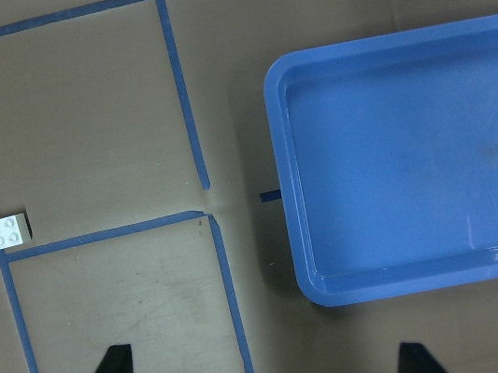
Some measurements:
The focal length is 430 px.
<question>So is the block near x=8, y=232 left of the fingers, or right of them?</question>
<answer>left</answer>
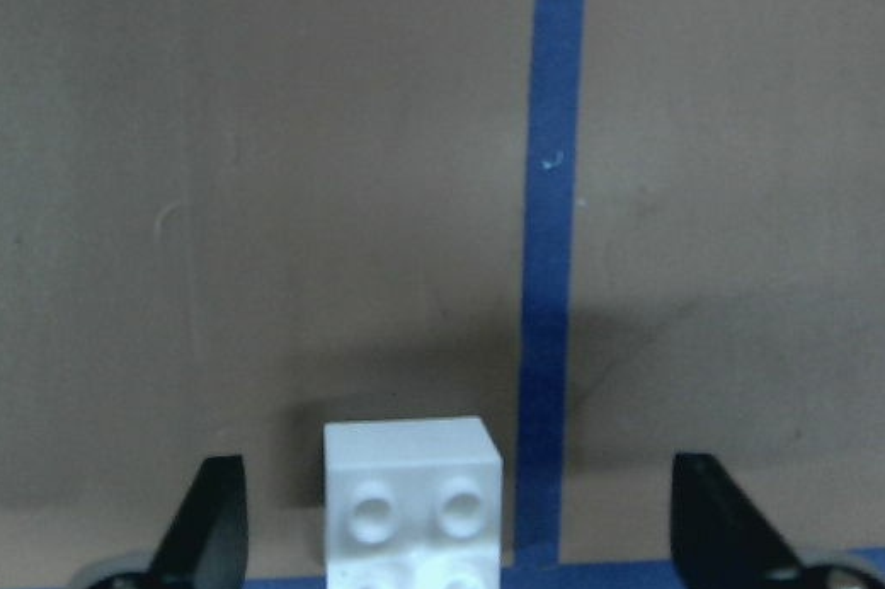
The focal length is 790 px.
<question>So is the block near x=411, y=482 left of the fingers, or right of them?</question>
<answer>left</answer>
